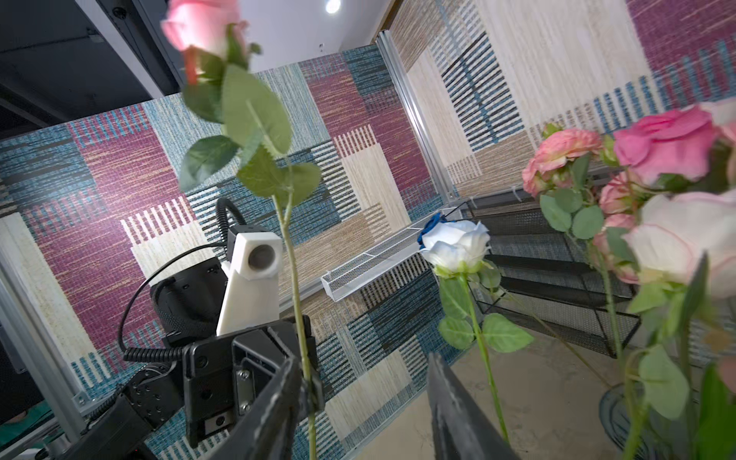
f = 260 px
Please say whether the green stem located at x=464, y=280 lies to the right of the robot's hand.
yes
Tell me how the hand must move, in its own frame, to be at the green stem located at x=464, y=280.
right by 11.3 centimeters, down by 9.0 centimeters, forward by 16.7 centimeters
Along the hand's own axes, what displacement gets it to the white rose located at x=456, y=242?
right by 9.9 centimeters, down by 4.6 centimeters, forward by 17.1 centimeters
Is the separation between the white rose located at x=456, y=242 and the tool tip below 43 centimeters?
yes
